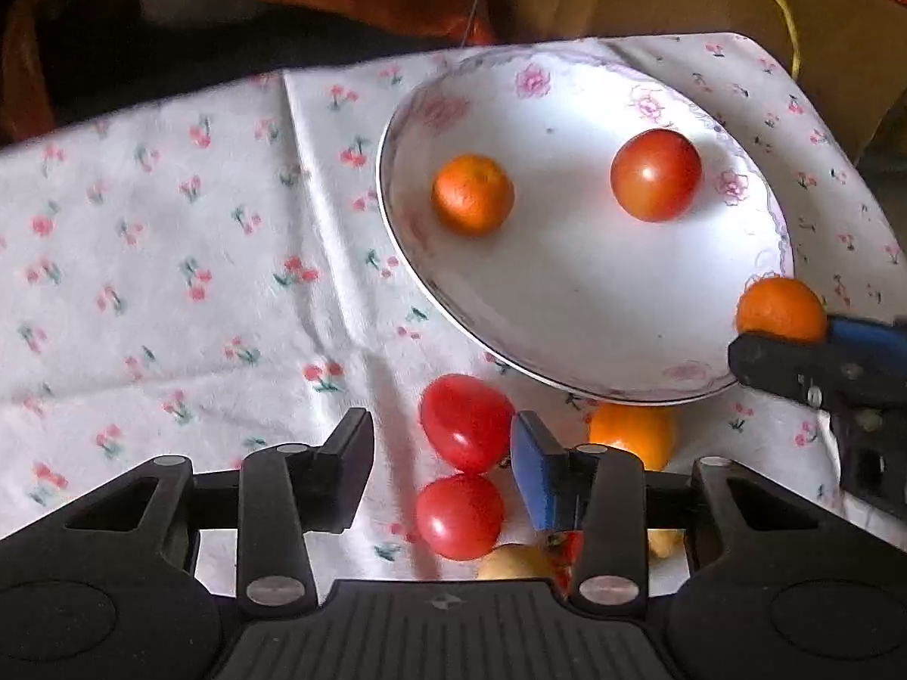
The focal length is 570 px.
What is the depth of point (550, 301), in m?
0.22
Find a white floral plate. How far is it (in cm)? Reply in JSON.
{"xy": [600, 302], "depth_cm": 22.0}
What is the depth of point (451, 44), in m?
0.34
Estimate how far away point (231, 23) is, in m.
0.32
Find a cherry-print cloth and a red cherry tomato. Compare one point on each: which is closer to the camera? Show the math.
Cherry-print cloth: at (184, 275), depth ≈ 20.8 cm
Red cherry tomato: at (466, 418), depth ≈ 17.6 cm
Comparison: 17.6 < 20.8
Closer: red cherry tomato
